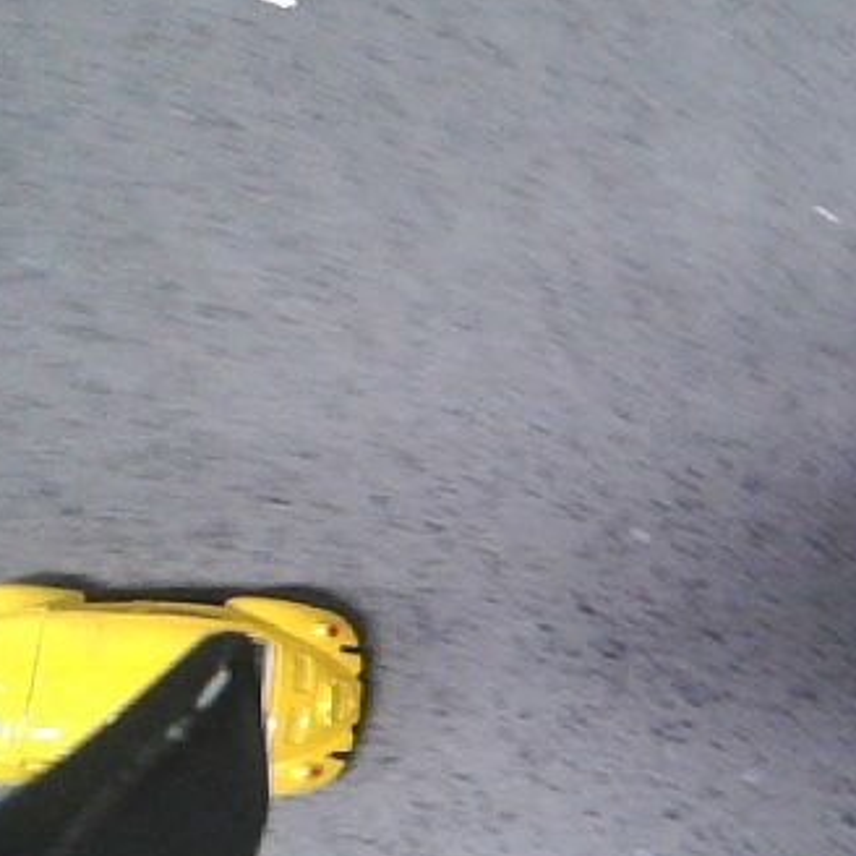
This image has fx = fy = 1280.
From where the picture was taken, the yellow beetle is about 30 centimeters away.
